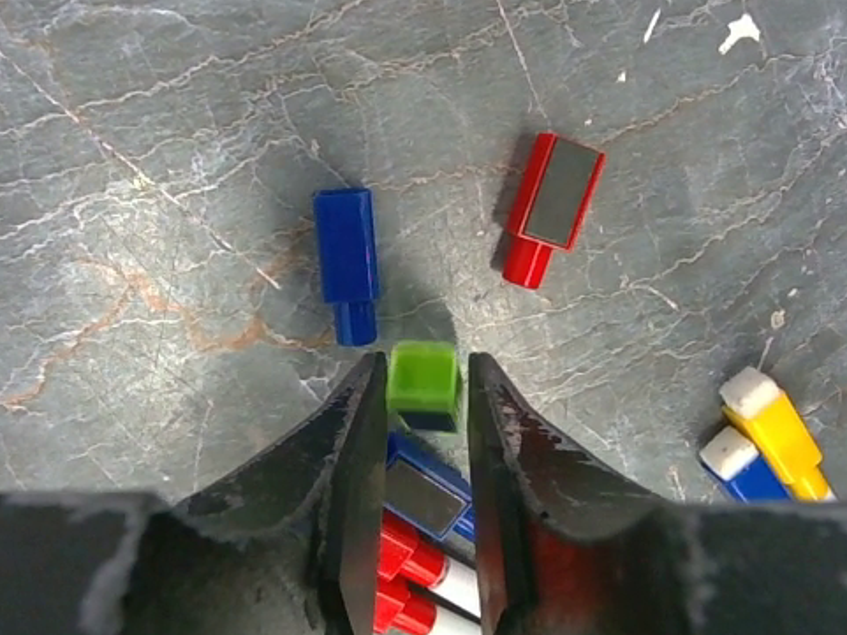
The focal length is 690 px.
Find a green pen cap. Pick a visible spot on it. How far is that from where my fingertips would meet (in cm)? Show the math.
Where the fingertips would meet: pixel (426, 369), depth ≈ 14.9 cm
Green pen cap: pixel (427, 382), depth ≈ 14.2 cm
Forward = object depth - fingertip depth = 14.2 - 14.9 = -0.7 cm
Right of the fingertips ≈ 0.0 cm
Down from the fingertips ≈ 0.2 cm
Total distance = sqrt(forward^2 + right^2 + down^2) = sqrt((-0.7)^2 + 0.0^2 + 0.2^2) = 0.7 cm
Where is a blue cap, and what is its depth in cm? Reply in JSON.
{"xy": [344, 261], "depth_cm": 14.1}
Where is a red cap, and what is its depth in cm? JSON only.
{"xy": [552, 203], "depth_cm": 14.7}
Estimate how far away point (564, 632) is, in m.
0.057
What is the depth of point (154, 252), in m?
0.145
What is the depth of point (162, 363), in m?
0.151
